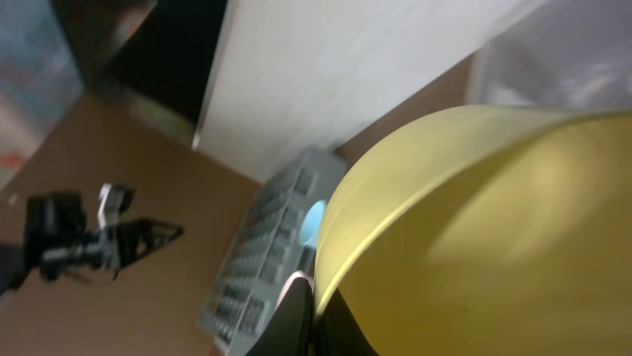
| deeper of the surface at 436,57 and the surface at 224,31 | The surface at 224,31. |
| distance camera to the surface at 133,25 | 75.9 centimeters. |
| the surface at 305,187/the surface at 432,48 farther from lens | The surface at 305,187. |
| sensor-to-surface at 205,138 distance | 114.4 centimeters. |
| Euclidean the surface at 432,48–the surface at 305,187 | 36.3 centimeters. |
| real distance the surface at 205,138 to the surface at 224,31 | 55.2 centimeters. |
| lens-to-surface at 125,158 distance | 112.8 centimeters. |
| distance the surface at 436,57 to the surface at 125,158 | 106.2 centimeters. |
